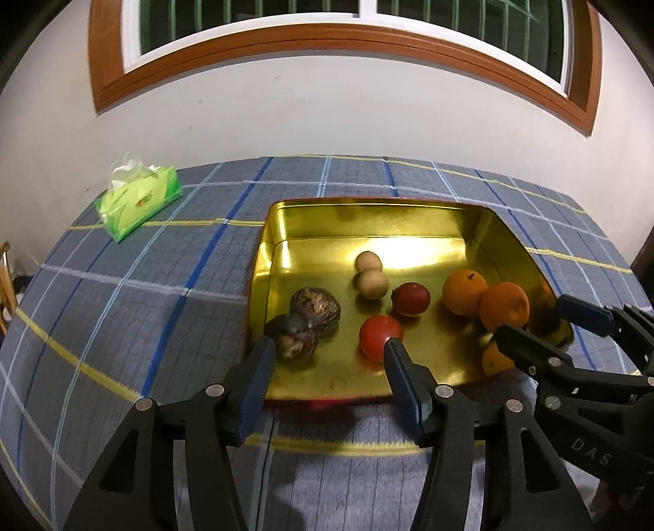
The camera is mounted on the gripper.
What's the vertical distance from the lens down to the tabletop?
16.6 centimetres
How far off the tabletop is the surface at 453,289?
2.7 centimetres
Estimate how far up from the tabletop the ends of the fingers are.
4.7 centimetres
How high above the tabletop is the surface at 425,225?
1.9 centimetres
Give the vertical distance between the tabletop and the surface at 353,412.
0.0 centimetres
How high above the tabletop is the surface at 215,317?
0.0 centimetres
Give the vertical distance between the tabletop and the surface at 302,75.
15.6 centimetres
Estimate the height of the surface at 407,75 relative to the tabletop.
17.2 centimetres
